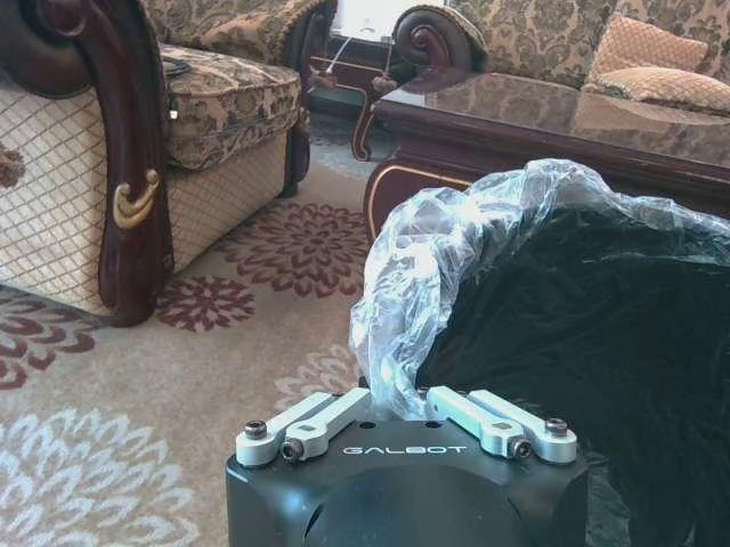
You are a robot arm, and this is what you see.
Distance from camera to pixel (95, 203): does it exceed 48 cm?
Yes.
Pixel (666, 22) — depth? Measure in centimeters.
Roughly 205.9 cm.
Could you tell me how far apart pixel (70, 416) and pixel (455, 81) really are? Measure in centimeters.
106.8 cm or so.
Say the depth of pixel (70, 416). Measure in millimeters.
Around 735 mm.
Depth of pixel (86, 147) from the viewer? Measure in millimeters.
Looks like 740 mm.
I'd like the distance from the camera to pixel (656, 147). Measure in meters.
About 0.684 m from the camera.
